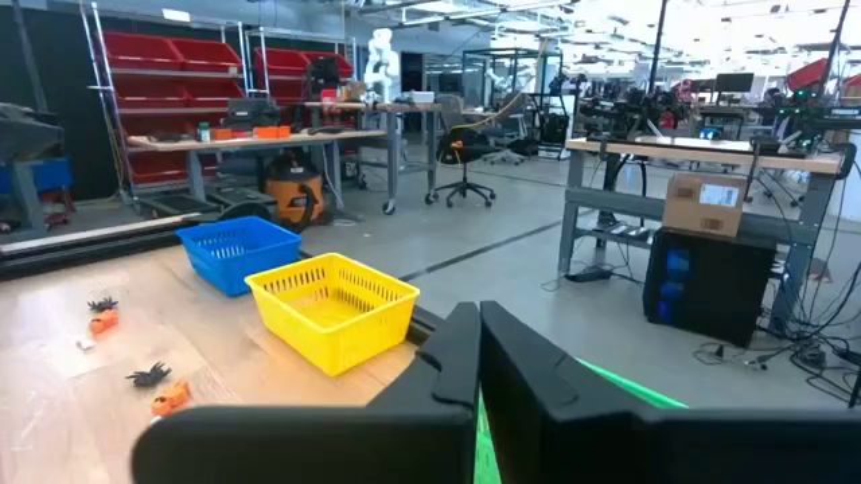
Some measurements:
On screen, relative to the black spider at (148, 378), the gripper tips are higher.
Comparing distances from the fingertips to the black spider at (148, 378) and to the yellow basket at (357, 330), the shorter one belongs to the yellow basket.
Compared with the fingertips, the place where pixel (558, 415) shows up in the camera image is lower.
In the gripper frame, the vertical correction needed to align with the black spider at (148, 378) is 15.8 cm down.
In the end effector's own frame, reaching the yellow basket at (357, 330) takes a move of 7.8 cm to the left, 14.7 cm down and 23.3 cm forward.
